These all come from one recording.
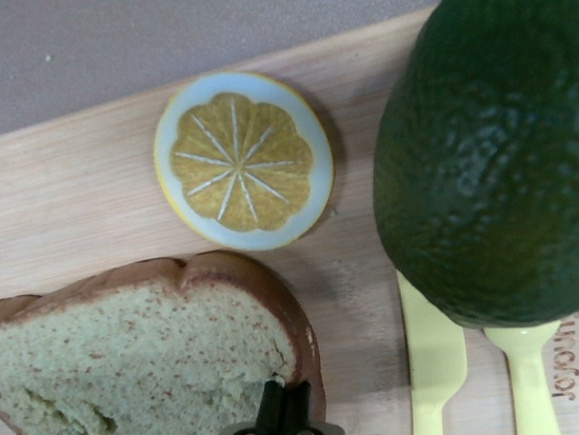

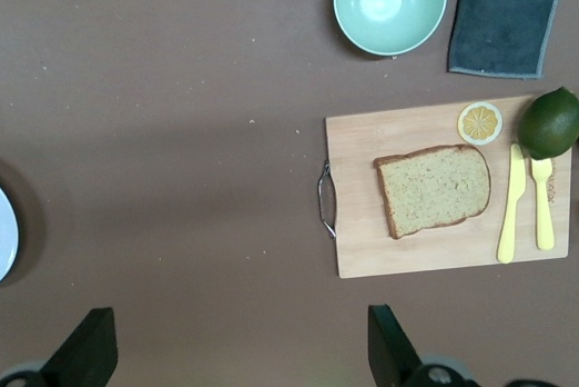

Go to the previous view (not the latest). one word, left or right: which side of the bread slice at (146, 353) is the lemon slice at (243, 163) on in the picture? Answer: right
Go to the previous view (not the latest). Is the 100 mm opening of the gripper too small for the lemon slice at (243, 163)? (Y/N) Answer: N
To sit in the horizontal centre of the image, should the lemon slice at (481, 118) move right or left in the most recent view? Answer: left
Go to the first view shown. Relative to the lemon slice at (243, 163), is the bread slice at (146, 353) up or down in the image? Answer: down
